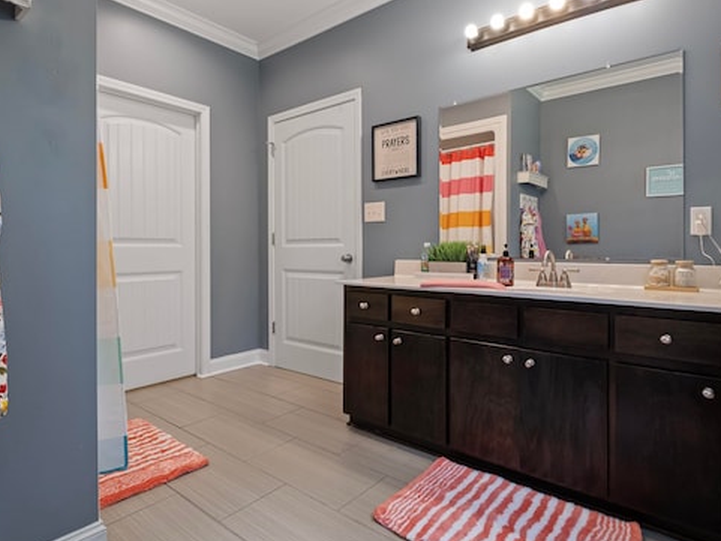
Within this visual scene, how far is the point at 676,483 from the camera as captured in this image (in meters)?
1.30

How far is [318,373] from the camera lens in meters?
3.27

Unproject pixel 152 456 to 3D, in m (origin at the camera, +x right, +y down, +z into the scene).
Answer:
(-0.98, 0.88, 2.08)

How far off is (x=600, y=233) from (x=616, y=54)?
2.82 ft

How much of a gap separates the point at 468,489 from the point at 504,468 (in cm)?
19

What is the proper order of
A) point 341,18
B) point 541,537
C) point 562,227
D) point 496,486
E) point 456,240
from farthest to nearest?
point 341,18 > point 456,240 > point 562,227 > point 496,486 > point 541,537

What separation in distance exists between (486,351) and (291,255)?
208 cm

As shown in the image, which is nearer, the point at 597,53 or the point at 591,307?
the point at 591,307

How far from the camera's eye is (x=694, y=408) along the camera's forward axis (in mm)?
1262

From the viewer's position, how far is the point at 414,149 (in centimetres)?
262

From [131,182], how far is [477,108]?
2404 millimetres

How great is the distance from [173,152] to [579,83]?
111 inches

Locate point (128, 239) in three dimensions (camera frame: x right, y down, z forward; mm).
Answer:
(-1608, -228, 3014)

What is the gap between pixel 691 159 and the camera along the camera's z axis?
1.67 m

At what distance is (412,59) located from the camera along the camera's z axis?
2621 mm

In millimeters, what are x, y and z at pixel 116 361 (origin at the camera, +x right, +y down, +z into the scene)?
(-866, 323, 1563)

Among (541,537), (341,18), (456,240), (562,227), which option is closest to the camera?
(541,537)

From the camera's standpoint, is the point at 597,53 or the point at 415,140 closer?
the point at 597,53

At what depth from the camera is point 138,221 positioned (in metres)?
3.05

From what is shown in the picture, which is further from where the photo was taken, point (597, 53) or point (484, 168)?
point (484, 168)

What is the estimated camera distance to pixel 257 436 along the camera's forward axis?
7.47 ft

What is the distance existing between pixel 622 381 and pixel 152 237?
3055mm

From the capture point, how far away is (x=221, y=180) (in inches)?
136
